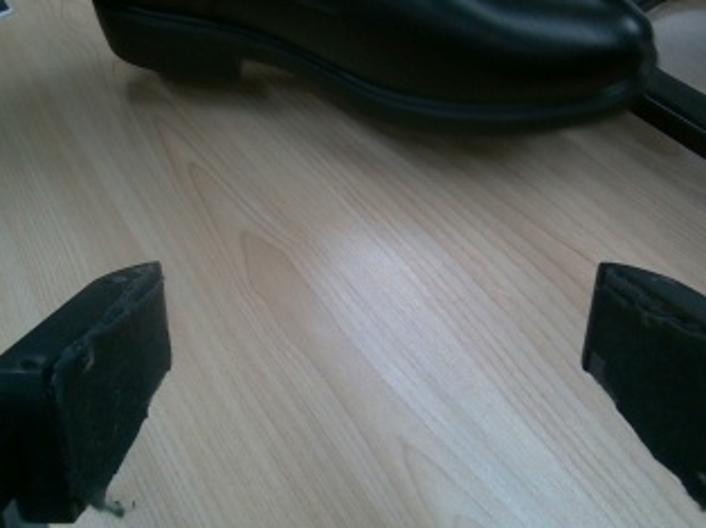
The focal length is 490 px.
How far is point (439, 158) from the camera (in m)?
0.273
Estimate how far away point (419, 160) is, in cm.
27.2
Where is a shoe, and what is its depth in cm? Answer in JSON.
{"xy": [500, 59], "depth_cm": 21.1}
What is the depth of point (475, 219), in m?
0.250
